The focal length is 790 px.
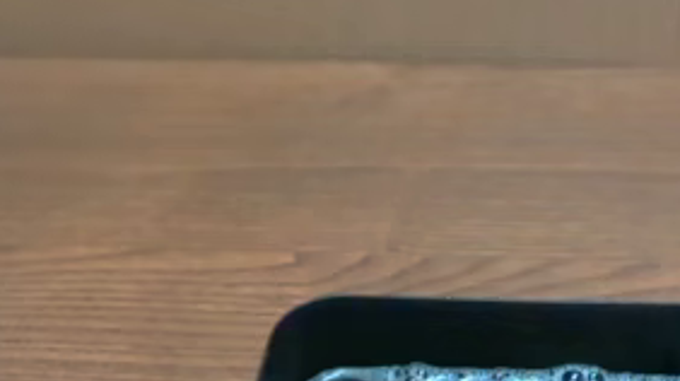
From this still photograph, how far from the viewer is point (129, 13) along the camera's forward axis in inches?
25.27

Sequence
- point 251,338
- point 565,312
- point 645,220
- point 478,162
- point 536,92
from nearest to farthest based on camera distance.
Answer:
1. point 565,312
2. point 251,338
3. point 645,220
4. point 478,162
5. point 536,92

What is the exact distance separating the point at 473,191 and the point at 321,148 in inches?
4.22

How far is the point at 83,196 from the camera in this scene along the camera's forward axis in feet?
1.544

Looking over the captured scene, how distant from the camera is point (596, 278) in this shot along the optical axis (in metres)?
0.375

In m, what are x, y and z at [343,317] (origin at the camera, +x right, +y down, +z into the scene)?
(0.002, 0.049, 0.309)

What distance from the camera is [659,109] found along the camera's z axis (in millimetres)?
523

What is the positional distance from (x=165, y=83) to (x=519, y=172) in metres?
0.281

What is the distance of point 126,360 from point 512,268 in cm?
18.4

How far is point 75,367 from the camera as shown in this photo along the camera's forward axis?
1.153 feet

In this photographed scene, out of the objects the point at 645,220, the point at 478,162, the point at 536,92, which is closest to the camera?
the point at 645,220

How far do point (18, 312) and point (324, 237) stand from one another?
0.149 metres

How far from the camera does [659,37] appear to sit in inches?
22.76

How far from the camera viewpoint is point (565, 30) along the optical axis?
1.929 ft

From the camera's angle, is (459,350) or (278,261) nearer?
(459,350)

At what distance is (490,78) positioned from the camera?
58.0cm

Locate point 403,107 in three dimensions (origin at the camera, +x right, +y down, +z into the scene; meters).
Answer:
(0.045, -0.058, 0.544)

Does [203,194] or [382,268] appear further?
[203,194]

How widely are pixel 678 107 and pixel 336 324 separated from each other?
0.339 m

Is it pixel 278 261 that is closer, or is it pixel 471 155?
pixel 278 261

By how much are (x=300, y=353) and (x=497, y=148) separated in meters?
0.231

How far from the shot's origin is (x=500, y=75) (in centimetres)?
58.3

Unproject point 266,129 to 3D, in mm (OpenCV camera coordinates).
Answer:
(-47, -41, 529)
